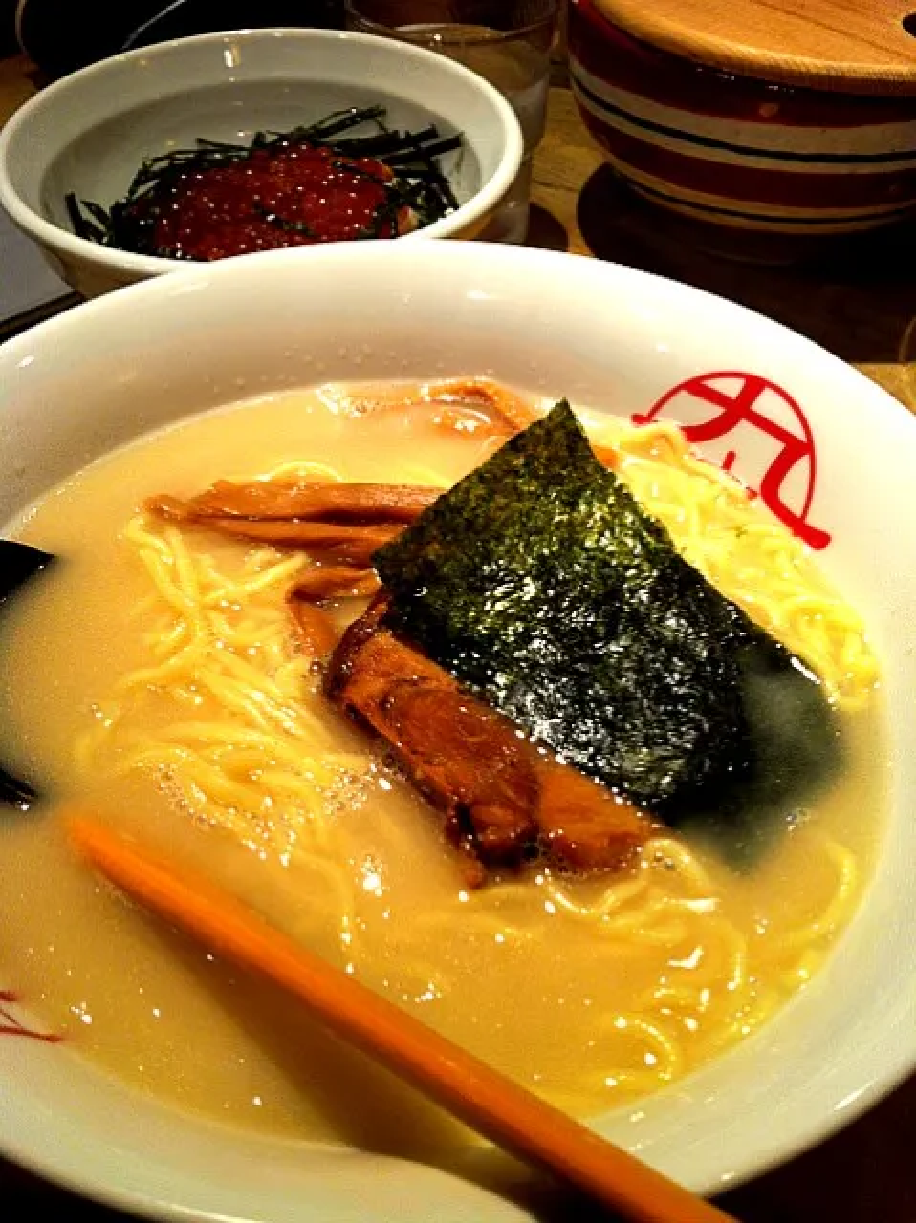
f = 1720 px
the braised pork slice camera range: 31.8 cm
the sheet of nori camera distance: 33.2 cm
the spot at (x=689, y=801) camera range: 31.5 cm
viewer distance to the spot at (x=624, y=62): 42.8 cm
sensor-to-spot at (x=62, y=417) distance: 36.2 cm
dist the spot at (x=624, y=62) to the spot at (x=689, y=801): 20.6 cm
range to the spot at (x=700, y=631): 33.5 cm
